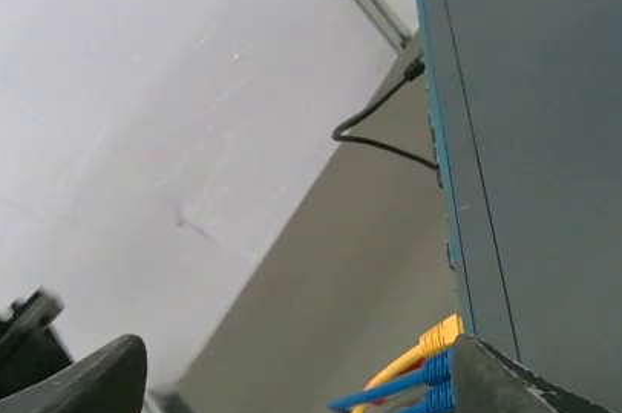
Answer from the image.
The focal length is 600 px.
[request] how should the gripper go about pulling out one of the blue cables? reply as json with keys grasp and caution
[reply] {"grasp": "hold the ribbed blue boot at the plug end and pull straight out", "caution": "don't tug on the cord or snag the cables next to it"}
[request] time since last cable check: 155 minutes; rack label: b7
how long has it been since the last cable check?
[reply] 155 minutes
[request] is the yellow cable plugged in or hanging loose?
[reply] it looks plugged into the edge of the big grey panel.
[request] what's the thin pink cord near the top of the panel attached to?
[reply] the thin cord there is black, not pink; it runs to the panel's edge
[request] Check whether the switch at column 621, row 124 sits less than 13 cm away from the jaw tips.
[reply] Nope.
